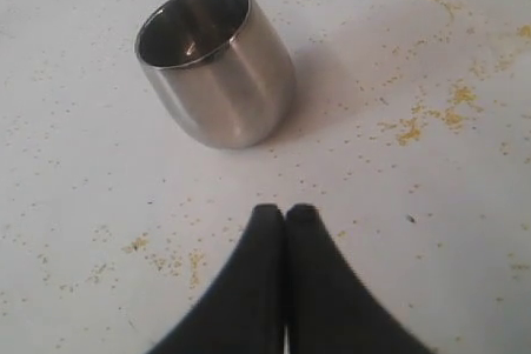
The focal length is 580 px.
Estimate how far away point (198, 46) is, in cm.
33.3
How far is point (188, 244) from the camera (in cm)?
29.8
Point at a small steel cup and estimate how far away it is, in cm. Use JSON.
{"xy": [211, 53], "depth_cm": 27.6}
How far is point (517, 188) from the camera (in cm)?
25.3
